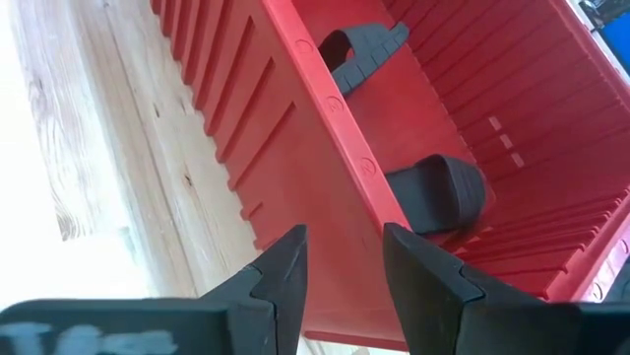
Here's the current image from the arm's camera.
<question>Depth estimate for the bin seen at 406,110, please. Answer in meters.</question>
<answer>0.501 meters</answer>
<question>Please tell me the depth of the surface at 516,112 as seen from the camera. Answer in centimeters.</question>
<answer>46.5 centimeters</answer>
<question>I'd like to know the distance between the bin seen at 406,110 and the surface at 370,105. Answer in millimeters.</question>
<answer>69 millimeters</answer>
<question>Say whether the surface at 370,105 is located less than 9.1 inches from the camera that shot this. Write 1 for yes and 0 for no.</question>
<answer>0</answer>
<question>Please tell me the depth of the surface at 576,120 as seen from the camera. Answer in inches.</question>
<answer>16.2 inches</answer>
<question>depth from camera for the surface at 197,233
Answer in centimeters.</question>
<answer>29.0 centimeters</answer>
